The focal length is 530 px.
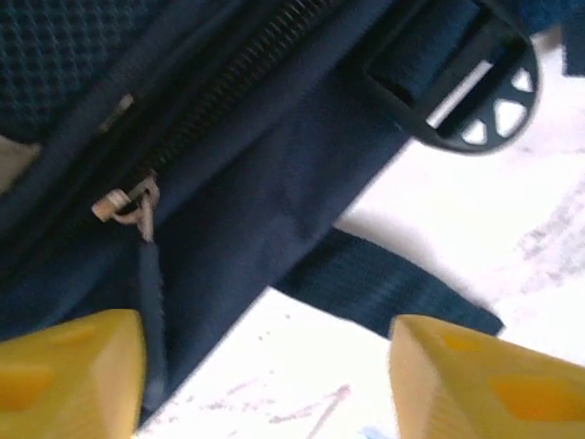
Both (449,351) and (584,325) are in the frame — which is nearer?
(449,351)

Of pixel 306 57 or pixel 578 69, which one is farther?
pixel 578 69

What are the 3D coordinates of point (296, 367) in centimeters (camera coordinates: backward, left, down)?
(-17.2, -0.1, 4.7)

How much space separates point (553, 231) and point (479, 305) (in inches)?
1.56

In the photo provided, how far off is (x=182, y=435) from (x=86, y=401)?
100 millimetres

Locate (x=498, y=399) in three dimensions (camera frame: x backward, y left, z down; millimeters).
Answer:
(-75, -28, 24)

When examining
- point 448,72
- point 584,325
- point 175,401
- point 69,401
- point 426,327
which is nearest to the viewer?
point 69,401

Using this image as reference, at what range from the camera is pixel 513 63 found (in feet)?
0.382

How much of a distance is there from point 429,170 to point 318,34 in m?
0.072

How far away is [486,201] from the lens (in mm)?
181

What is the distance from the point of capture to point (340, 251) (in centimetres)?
15.7

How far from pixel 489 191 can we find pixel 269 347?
0.089 metres

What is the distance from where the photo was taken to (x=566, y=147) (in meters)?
0.189

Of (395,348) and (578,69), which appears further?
(578,69)

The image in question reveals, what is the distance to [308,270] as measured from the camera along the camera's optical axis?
155 millimetres

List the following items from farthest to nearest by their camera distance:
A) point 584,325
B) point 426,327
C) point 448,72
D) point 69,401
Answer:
point 584,325 > point 448,72 > point 426,327 > point 69,401

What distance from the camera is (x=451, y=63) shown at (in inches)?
4.55

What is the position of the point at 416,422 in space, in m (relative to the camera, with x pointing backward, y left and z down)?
(-0.085, -0.019, 0.031)

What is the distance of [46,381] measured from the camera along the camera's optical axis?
2.77 inches

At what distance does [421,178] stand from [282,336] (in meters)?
0.065

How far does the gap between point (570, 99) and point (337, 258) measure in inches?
3.93

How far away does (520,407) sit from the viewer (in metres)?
0.077

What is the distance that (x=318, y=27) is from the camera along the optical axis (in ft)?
0.352
